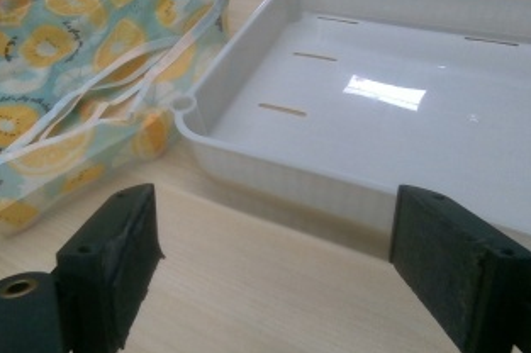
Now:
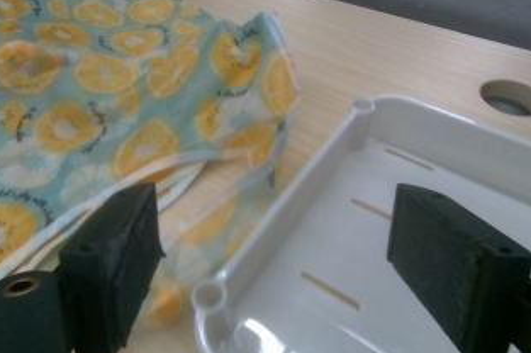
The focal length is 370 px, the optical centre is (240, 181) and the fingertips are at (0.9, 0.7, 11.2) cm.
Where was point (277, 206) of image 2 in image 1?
[228, 47]
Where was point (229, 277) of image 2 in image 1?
[197, 91]
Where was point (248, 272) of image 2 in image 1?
[214, 98]
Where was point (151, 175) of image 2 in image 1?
[127, 63]
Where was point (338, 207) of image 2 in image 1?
[284, 60]
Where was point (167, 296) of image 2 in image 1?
[152, 118]
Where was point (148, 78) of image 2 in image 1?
out of view
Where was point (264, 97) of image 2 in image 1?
out of view
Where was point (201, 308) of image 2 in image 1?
[178, 110]
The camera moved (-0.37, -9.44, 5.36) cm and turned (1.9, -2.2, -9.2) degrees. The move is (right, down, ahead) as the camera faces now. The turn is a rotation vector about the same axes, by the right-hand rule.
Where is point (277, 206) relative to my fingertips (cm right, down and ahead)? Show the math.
Match in image 1: (228, 47)
Lens distortion: small
Corrected for the turn = (228, 47) rotated by (-1.9, 2.2, 9.2) degrees = (263, 62)
Disparity in y = 62 - 206 = -144 px
Pixels from centre = 62 - 181 = -119 px
Depth = (focal length * move down - pixels from centre * move ahead) / disparity = (370 * (-9.44) - (-119) * 5.36) / (-144) = (-3492.8 - (-637.84)) / (-144) = -2854.96 / (-144) = 19.8 cm
Right of the camera = (x - centre x) * depth / focal length = (277 - 240) * 19.8 / 370 = 2.0 cm
Down from the camera = (y - centre y) * depth / focal length = (206 - 181) * 19.8 / 370 = 1.3 cm
Offset = (right, down, depth) - fingertips = (2.0, 1.3, 19.8) - (0.9, 0.7, 11.2) = (1.1, 0.6, 8.6) cm
Would closing now pinch that exact spot? no
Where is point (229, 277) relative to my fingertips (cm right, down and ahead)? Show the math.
Match in image 1: (197, 91)
Lens distortion: small
Corrected for the turn = (197, 91) rotated by (-1.9, 2.2, 9.2) degrees = (225, 100)
Disparity in y = 100 - 277 = -177 px
Pixels from centre = 100 - 181 = -81 px
Depth = (focal length * move down - pixels from centre * move ahead) / disparity = (370 * (-9.44) - (-81) * 5.36) / (-177) = (-3492.8 - (-434.16)) / (-177) = -3058.64 / (-177) = 17.3 cm
Right of the camera = (x - centre x) * depth / focal length = (229 - 240) * 17.3 / 370 = -0.5 cm
Down from the camera = (y - centre y) * depth / focal length = (277 - 181) * 17.3 / 370 = 4.5 cm
Offset = (right, down, depth) - fingertips = (-0.5, 4.5, 17.3) - (0.9, 0.7, 11.2) = (-1.4, 3.8, 6.1) cm
Would closing now pinch that exact spot? no
